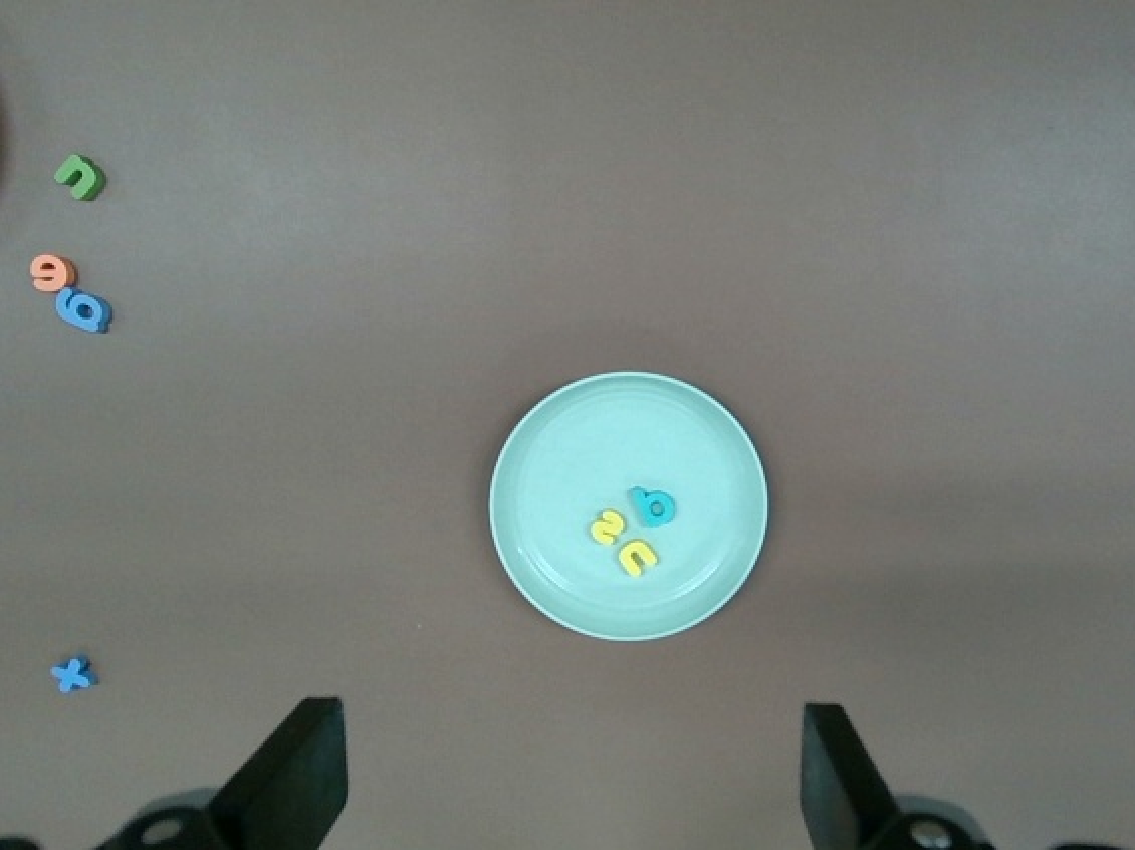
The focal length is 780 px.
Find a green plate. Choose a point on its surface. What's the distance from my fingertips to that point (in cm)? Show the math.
Where the fingertips would meet: at (580, 720), depth ≈ 16.4 cm
Green plate: at (567, 493), depth ≈ 57.2 cm
Ahead = object depth - fingertip depth = 57.2 - 16.4 = 40.8 cm
Right of the fingertips ≈ -3.6 cm
Down from the fingertips ≈ -1.9 cm
Total distance = √(ahead² + right² + down²) = √(40.8² + (-3.6)² + (-1.9)²) = 41.0 cm
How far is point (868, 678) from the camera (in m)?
0.603
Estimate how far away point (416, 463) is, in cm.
57.5
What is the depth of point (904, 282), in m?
0.553
